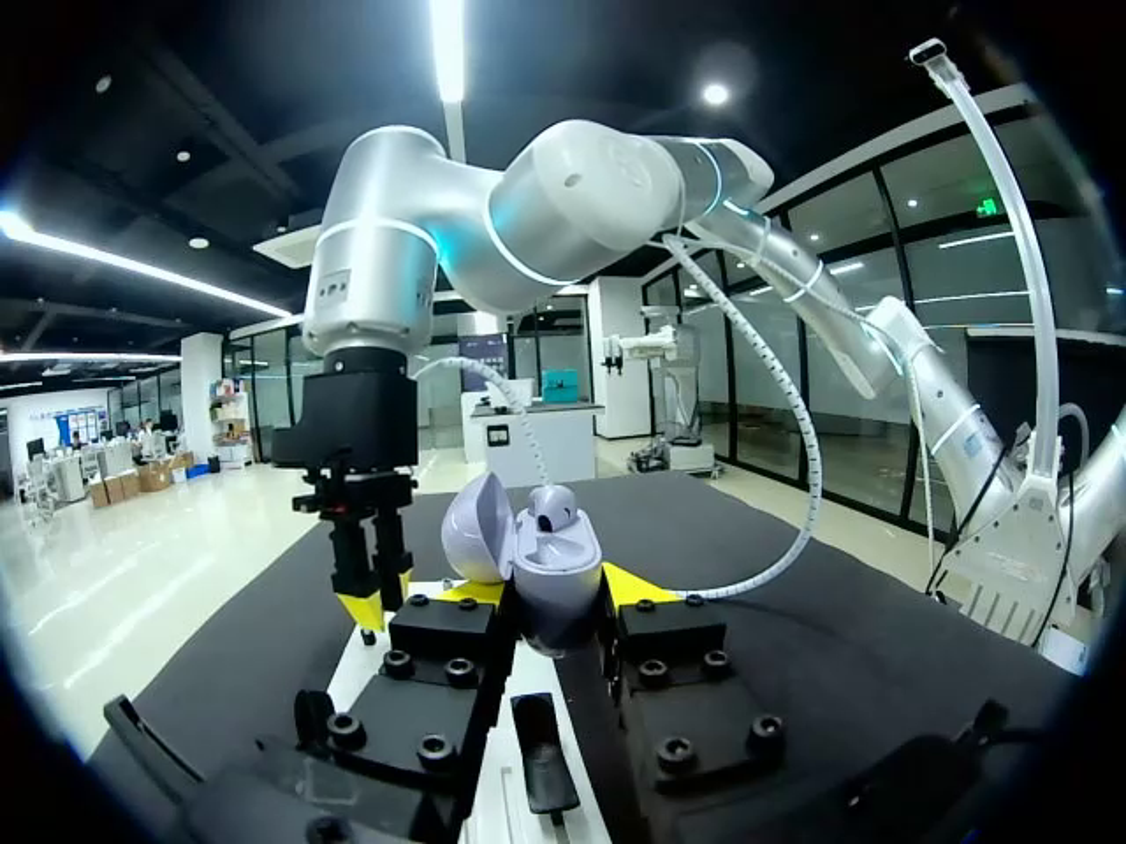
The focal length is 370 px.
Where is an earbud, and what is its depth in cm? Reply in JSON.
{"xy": [553, 509], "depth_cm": 12.0}
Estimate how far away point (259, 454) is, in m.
4.257
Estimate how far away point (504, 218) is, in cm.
21.6
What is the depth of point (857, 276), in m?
1.820
